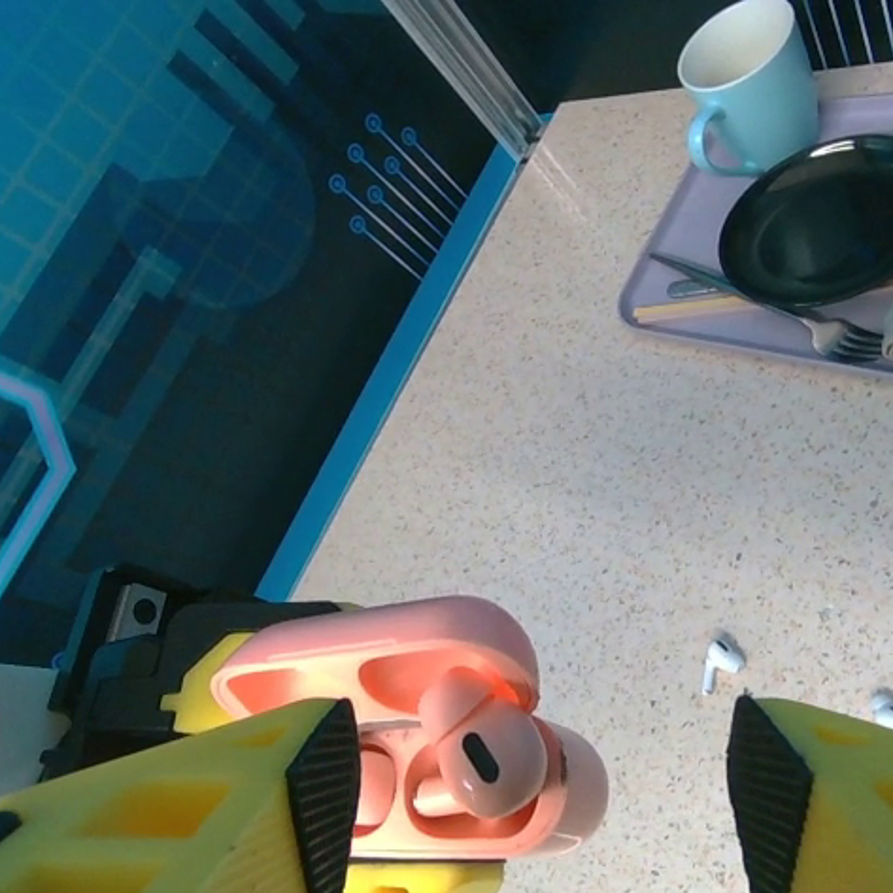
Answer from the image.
If the photo is rotated 90 degrees clockwise, which ends up farther right: the light-blue mug or the pink earbud seen at 486,741?

the light-blue mug

Two boxes are each made to snugly fit one item, the pink earbud seen at 486,741 or the black plate seen at 842,216. Which box is made for the black plate seen at 842,216, the smaller box or the bigger box?

the bigger box

After applying np.flipud to the image, which would appear higher, the pink earbud seen at 486,741 or the light-blue mug?

the pink earbud

With equal real widths, which would appear wider in the image: the pink earbud seen at 486,741 or the light-blue mug?

the pink earbud

Claim one says the pink earbud seen at 486,741 is the smaller object; claim two says the black plate seen at 842,216 is the smaller object. Which is wrong, claim two or claim one?

claim two

Cutting the photo along a vertical line between the light-blue mug and the pink earbud seen at 486,741, which half, right or left, would the pink earbud seen at 486,741 end up in?

left

